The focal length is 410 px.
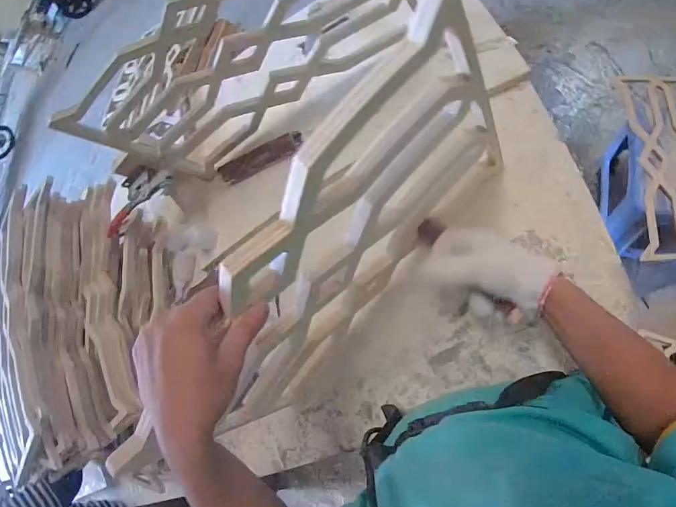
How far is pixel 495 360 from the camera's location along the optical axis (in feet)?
1.486

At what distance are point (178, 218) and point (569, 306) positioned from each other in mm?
644

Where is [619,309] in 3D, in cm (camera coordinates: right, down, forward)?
(32.2, 5.6, 39.2)

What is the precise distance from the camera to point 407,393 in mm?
501

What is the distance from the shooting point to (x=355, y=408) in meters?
0.534

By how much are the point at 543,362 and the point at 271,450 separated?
1.423ft

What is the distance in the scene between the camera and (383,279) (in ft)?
1.562

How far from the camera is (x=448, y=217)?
1.542 ft

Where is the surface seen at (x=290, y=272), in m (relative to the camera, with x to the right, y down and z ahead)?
(-0.035, 0.013, 0.300)

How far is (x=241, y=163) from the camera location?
641 mm

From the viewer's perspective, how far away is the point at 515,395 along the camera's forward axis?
33.0cm

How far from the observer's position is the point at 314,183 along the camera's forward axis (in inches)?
9.98

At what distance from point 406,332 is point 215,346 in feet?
0.994

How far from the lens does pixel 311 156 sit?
0.236m

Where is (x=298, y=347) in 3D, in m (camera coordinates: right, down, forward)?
(-0.044, 0.095, 0.425)
